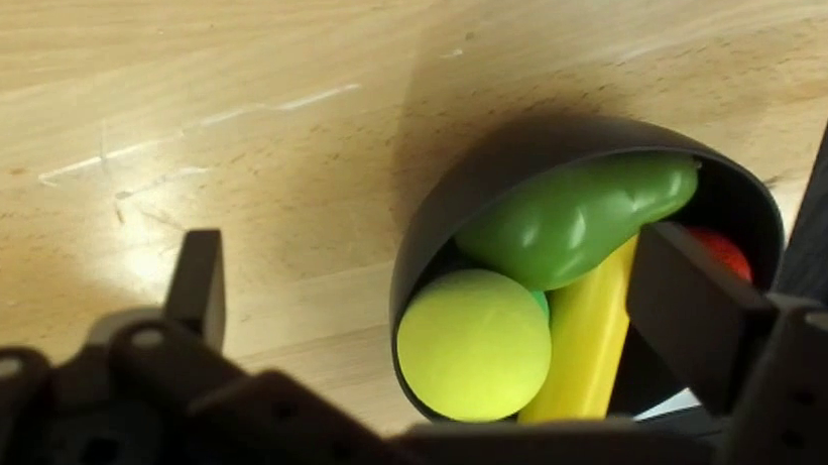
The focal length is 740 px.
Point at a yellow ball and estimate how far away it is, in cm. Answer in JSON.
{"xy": [476, 345], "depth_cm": 29.9}
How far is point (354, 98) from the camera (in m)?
0.304
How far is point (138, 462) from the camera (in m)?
0.116
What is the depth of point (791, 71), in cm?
32.6
